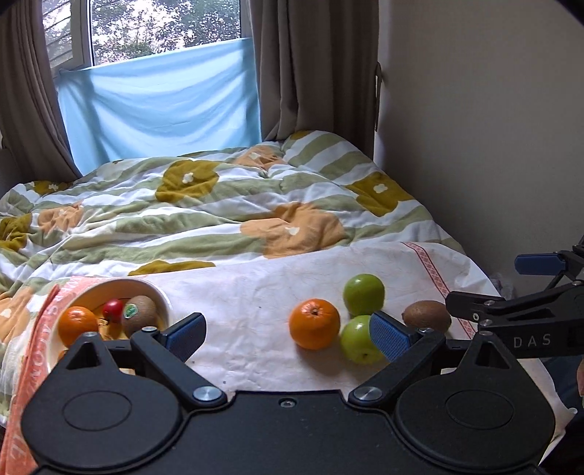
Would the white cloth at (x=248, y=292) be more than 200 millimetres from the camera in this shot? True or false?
True

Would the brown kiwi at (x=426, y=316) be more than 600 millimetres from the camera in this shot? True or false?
False

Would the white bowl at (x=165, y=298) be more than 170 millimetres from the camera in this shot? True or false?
True

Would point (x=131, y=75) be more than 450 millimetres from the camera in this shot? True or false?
True

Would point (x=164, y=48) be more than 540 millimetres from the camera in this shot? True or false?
True

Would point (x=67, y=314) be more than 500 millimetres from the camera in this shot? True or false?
False

